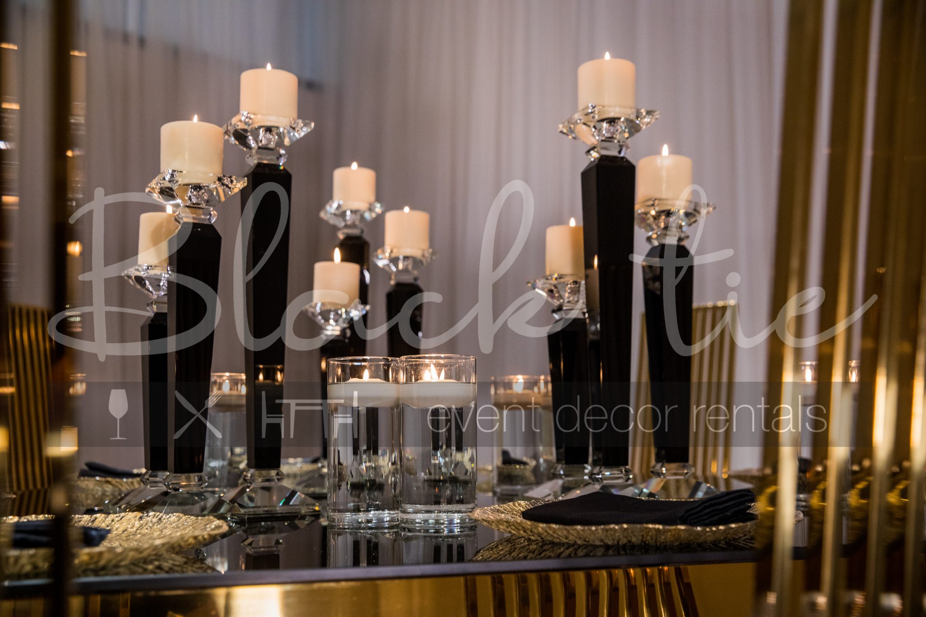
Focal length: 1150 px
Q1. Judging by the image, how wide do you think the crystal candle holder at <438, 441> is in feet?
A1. 0.3 ft

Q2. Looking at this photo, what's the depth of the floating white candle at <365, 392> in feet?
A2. 4.7 ft

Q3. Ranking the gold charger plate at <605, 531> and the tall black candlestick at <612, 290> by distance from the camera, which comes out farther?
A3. the tall black candlestick

